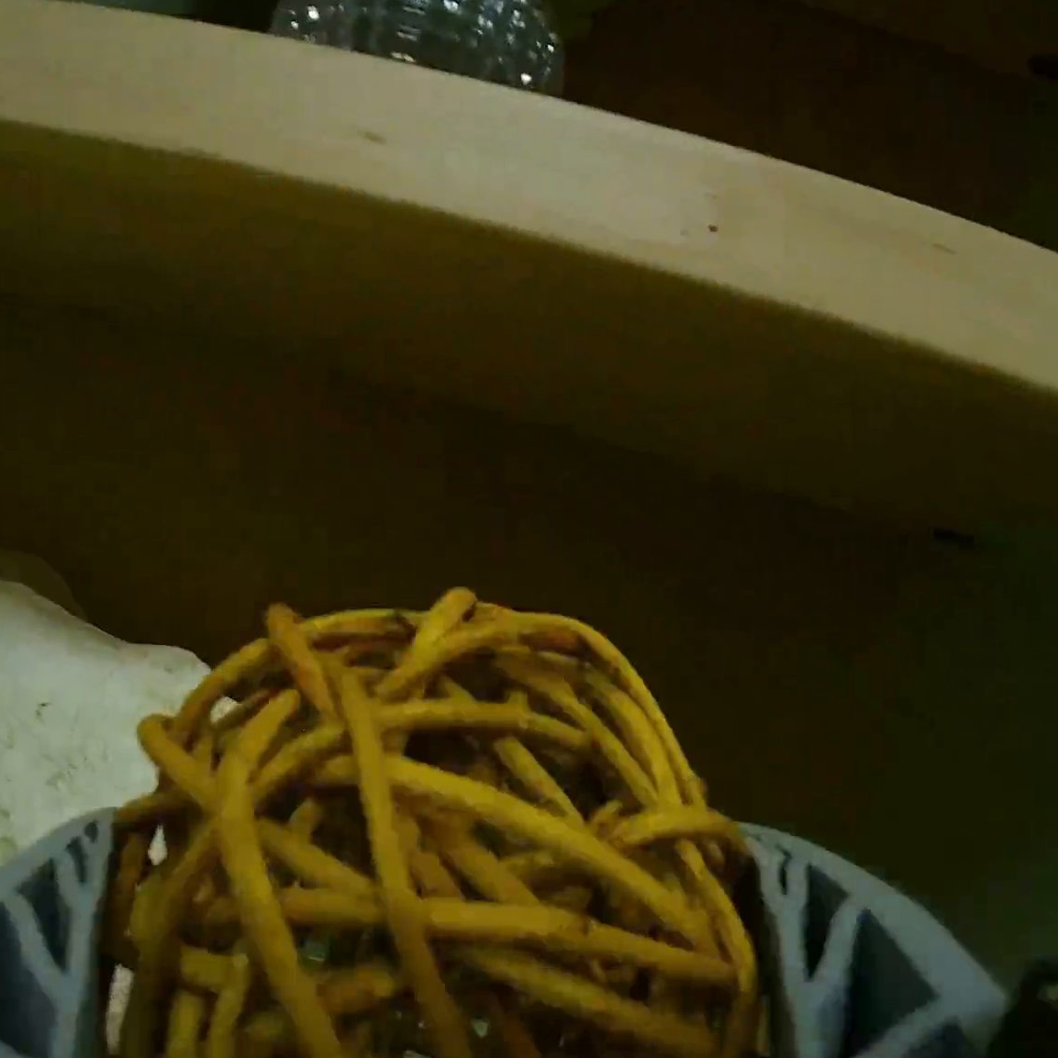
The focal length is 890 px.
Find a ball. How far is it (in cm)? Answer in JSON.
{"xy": [429, 938], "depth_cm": 8.2}
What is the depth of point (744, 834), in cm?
10.4
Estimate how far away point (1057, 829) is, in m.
0.30
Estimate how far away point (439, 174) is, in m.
0.17
